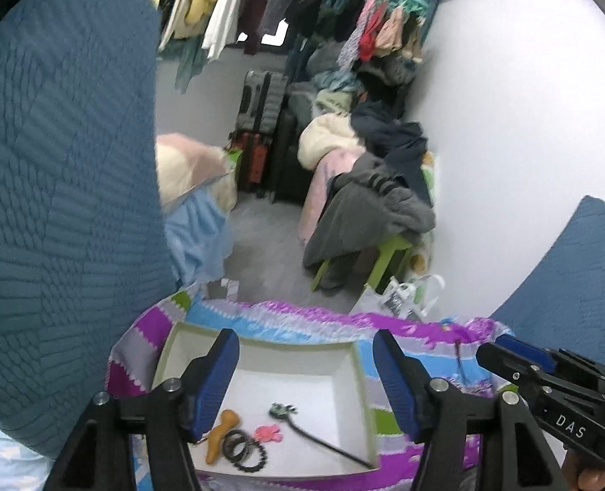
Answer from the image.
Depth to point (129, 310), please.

27.0 cm

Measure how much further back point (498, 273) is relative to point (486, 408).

55.8 cm

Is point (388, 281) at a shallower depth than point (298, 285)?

Yes

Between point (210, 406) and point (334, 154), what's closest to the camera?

Point (210, 406)

